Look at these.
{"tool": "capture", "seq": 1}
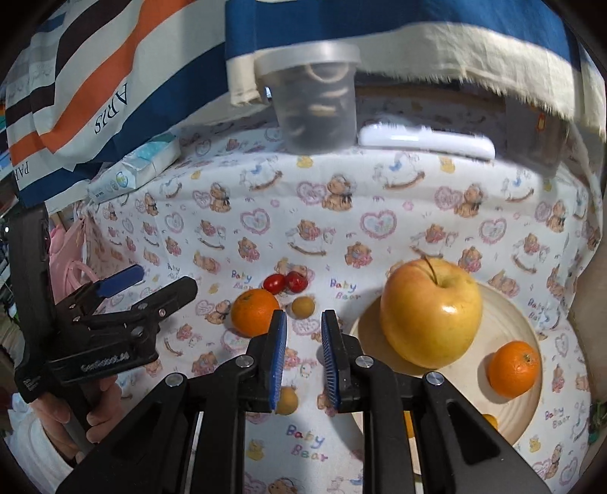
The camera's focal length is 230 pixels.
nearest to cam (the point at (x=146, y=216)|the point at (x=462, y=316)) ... The point at (x=462, y=316).
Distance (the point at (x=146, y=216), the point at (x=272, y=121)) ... 0.240 meters.
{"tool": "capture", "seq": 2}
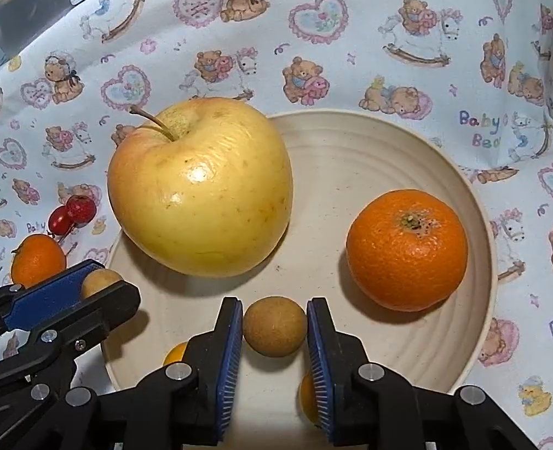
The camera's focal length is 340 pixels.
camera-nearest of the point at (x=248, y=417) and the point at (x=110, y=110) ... The point at (x=248, y=417).
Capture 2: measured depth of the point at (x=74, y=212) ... 0.236 meters.
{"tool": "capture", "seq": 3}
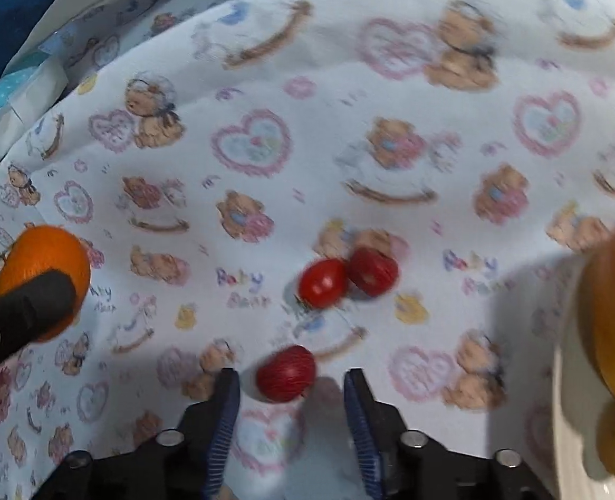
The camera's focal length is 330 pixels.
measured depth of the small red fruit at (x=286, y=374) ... 0.129 meters.
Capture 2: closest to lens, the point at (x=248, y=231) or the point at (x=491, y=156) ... The point at (x=248, y=231).
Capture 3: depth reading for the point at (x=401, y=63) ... 0.103 meters.
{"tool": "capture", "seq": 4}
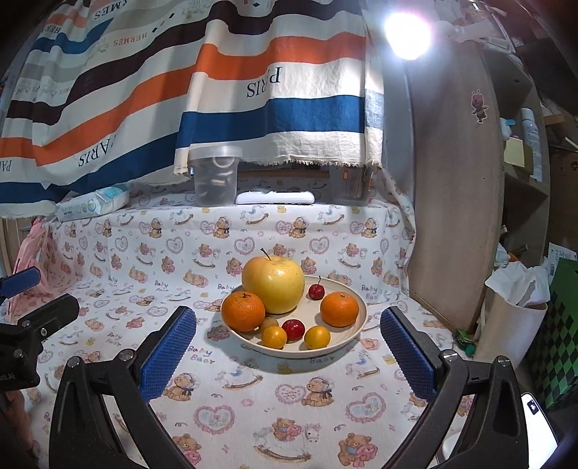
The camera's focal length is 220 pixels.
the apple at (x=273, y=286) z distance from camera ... 0.273 meters.
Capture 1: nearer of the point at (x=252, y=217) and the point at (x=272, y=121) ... The point at (x=252, y=217).
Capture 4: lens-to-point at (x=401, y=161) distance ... 0.403 meters.
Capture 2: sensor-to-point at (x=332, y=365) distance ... 0.083 meters.
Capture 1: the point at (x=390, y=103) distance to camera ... 0.265 meters.
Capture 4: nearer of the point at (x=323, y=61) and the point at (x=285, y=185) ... The point at (x=323, y=61).
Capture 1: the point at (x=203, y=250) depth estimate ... 0.303 meters.
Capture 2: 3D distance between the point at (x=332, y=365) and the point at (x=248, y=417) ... 0.070 meters.
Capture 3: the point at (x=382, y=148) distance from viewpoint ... 0.130 meters.
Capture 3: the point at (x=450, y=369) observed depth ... 0.126 meters.
